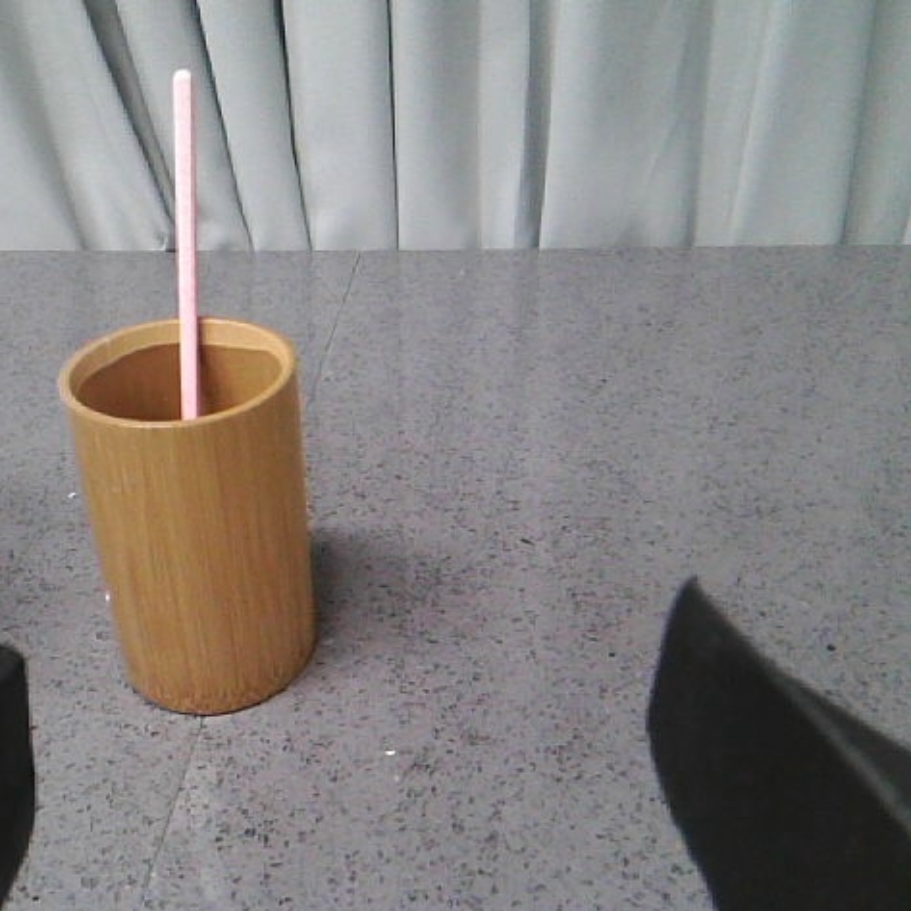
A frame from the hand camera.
Pushing the pale pink chopstick located at (182, 85) from its right side in the image, would it travel toward the edge or the middle of the photo? -> The edge
To drag the pale pink chopstick located at (182, 85) toward the centre of the photo, which way should it be pulled, left or right? -> Right
